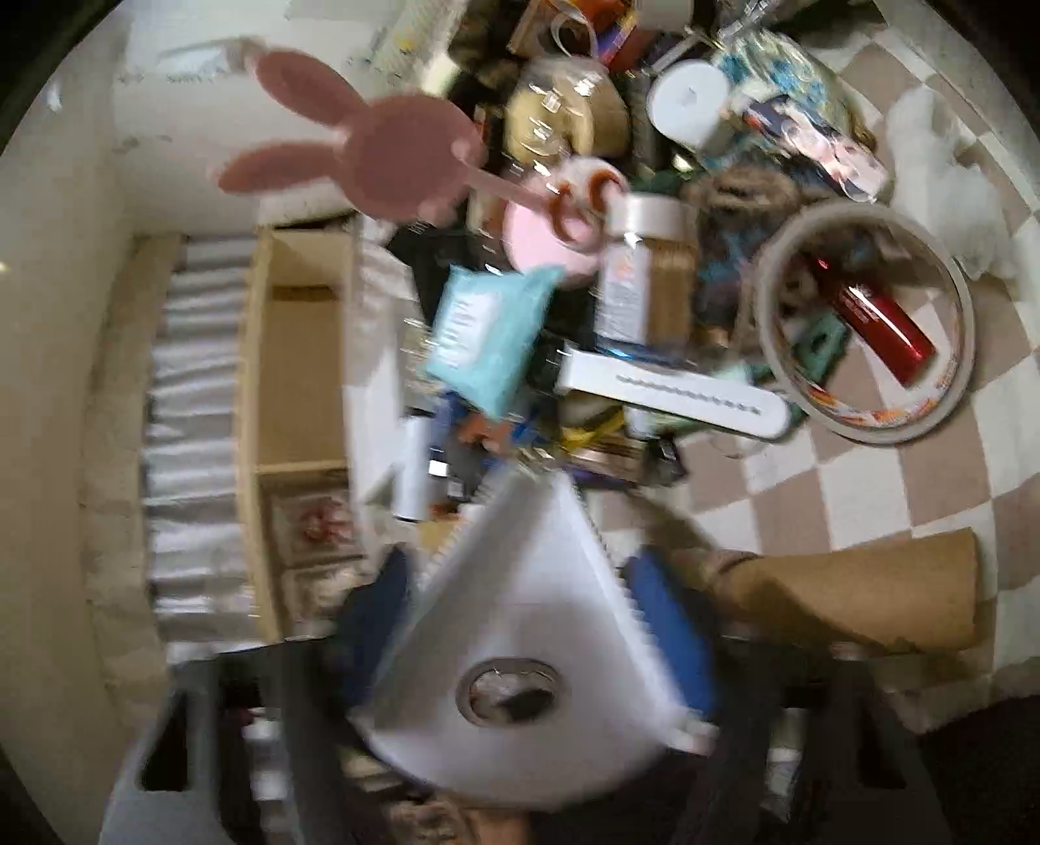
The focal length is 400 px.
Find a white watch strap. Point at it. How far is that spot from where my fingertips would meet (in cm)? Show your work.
Where the fingertips would meet: at (527, 557), depth ≈ 12.9 cm
White watch strap: at (676, 394), depth ≈ 18.5 cm
Ahead = object depth − fingertip depth = 18.5 − 12.9 = 5.6 cm
Right of the fingertips ≈ 7.3 cm
Down from the fingertips ≈ -6.2 cm
Straight-line distance = √(ahead² + right² + down²) = √(5.6² + 7.3² + (-6.2)²) = 11.1 cm
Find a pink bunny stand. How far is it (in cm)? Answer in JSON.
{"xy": [390, 150], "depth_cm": 14.4}
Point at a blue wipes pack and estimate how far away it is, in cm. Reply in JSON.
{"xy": [487, 332], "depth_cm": 25.8}
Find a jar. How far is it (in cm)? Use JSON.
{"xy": [640, 273], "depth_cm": 16.2}
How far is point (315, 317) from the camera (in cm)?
111.2
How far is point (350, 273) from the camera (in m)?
1.00
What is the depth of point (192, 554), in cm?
77.4
